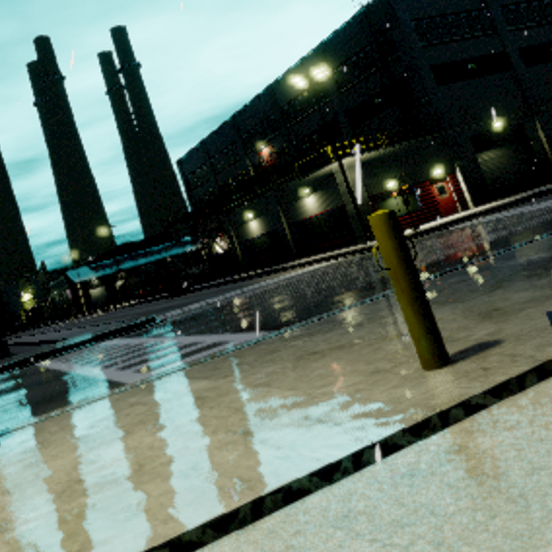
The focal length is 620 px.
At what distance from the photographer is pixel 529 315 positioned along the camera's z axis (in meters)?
5.97

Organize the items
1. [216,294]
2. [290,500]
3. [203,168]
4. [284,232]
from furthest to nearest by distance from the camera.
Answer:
[203,168] > [284,232] > [216,294] > [290,500]

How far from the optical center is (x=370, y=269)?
20330mm

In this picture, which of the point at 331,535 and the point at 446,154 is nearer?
the point at 331,535

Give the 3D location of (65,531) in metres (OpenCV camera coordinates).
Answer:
(-1.22, 1.42, 3.67)

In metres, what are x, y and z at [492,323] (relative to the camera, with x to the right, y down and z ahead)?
(1.82, 0.35, 6.07)

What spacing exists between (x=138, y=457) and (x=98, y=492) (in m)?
0.60

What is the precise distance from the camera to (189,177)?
74.0 metres

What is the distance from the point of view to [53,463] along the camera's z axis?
17.5 ft

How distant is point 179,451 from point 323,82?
4667cm

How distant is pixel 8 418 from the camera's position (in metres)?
10.6

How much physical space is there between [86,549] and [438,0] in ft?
147

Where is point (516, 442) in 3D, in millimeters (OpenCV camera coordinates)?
(1149, 784, 3615)

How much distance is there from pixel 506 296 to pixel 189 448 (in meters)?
4.06

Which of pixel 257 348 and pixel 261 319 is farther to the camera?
pixel 261 319

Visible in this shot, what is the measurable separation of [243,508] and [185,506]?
0.37m

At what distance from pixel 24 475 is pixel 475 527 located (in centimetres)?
374

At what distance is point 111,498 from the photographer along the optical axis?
159 inches

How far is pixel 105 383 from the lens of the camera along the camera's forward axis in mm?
11457

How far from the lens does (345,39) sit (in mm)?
44502

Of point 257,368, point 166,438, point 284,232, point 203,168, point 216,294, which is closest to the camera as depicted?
point 166,438

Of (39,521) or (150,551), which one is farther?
(39,521)

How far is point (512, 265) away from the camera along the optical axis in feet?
31.4
